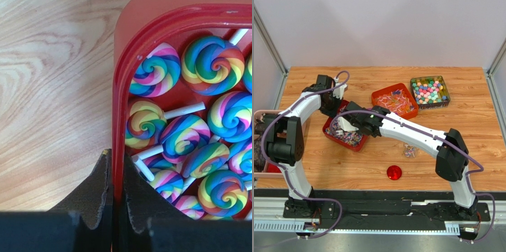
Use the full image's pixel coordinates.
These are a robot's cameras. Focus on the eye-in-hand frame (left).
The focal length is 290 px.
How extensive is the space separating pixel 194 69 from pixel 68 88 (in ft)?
0.279

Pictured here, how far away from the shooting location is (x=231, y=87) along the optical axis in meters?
0.143

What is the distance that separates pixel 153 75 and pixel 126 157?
40mm

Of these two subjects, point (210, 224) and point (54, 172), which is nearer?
point (210, 224)

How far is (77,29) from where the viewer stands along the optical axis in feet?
0.563

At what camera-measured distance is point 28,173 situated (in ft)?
0.704

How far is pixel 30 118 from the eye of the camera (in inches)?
7.71

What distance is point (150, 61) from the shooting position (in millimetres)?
132

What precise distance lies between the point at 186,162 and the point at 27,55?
11.3 centimetres

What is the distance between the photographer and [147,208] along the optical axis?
7.8 centimetres

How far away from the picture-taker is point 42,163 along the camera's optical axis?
0.211 m

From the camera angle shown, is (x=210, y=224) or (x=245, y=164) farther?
(x=245, y=164)

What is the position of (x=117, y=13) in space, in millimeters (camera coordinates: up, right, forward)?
(65, -5, 168)

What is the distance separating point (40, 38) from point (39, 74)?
0.075 ft

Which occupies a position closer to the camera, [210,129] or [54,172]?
[210,129]

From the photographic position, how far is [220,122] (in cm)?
14.9

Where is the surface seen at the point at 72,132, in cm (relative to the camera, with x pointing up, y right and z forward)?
(-0.4, -3.7, 20.1)
